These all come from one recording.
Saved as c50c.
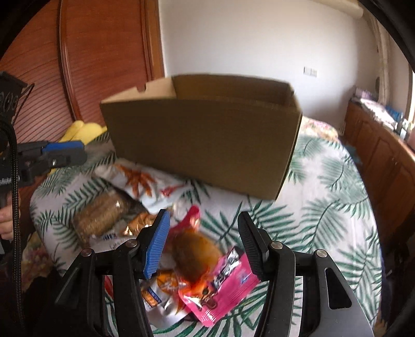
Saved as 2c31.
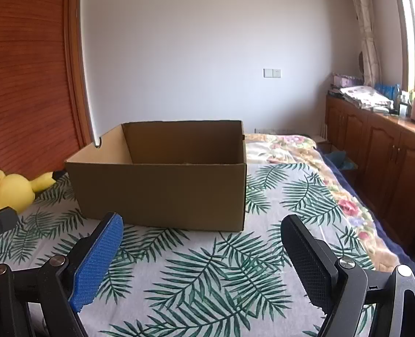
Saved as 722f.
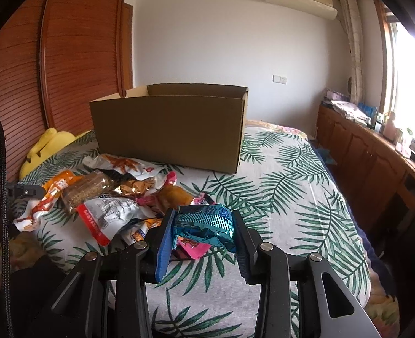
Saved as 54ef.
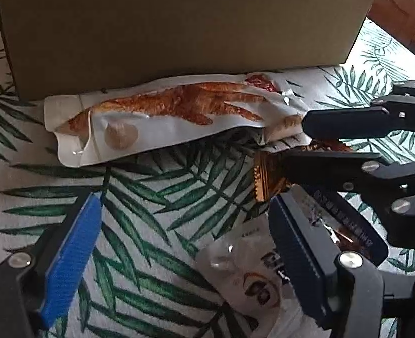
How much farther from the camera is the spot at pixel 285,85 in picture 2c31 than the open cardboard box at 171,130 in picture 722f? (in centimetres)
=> 172.6 centimeters
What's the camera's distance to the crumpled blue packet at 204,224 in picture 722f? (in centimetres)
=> About 9.7 centimeters
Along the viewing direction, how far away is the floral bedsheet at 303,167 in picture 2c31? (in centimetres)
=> About 53.4 centimeters
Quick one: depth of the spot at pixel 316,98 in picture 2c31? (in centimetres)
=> About 200.4 centimeters
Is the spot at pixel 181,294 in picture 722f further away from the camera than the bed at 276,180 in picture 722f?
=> No
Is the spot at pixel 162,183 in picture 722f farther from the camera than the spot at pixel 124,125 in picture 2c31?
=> No
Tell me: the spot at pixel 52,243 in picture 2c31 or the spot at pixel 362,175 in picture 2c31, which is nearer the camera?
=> The spot at pixel 52,243 in picture 2c31
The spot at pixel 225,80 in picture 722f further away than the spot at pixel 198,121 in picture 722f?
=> Yes
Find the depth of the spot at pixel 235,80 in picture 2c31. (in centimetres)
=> About 200.6 centimeters
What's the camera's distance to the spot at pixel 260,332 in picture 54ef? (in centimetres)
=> About 12.4 centimeters
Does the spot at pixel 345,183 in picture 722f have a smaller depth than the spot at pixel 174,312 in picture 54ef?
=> No
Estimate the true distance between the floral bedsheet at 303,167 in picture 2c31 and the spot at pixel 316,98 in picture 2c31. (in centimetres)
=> About 184.2 centimeters
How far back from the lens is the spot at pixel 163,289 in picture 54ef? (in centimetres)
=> About 13.1 centimeters
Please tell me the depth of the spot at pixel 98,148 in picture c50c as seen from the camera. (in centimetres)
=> About 34.1 centimeters
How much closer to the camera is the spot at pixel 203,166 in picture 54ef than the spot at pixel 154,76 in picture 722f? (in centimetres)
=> 177.6 centimeters
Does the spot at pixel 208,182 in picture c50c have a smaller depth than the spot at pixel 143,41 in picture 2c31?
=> Yes
